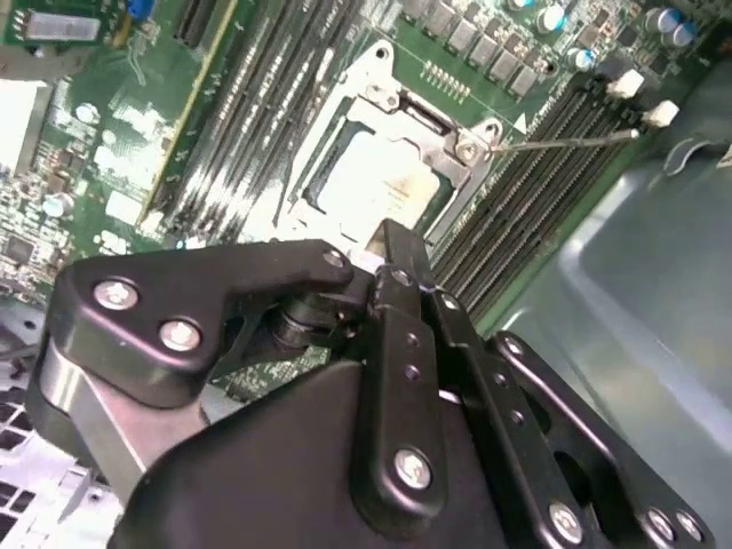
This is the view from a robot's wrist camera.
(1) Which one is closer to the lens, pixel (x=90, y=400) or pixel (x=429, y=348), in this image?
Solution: That's pixel (x=90, y=400).
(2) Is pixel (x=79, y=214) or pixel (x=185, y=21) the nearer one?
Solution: Going with pixel (x=185, y=21).
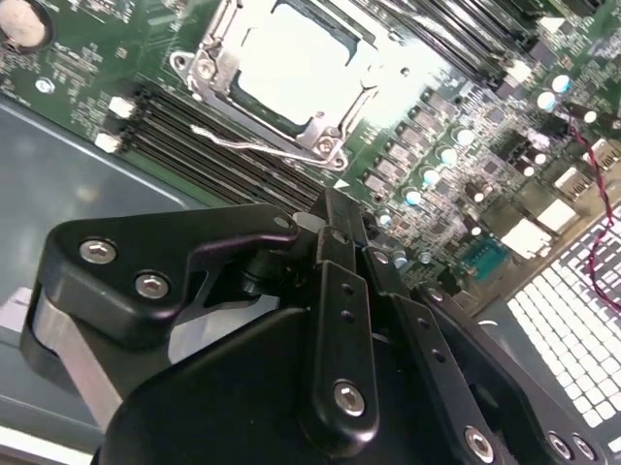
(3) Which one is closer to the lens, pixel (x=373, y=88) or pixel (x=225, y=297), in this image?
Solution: That's pixel (x=225, y=297).
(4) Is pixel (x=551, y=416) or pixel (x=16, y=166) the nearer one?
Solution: Going with pixel (x=551, y=416).
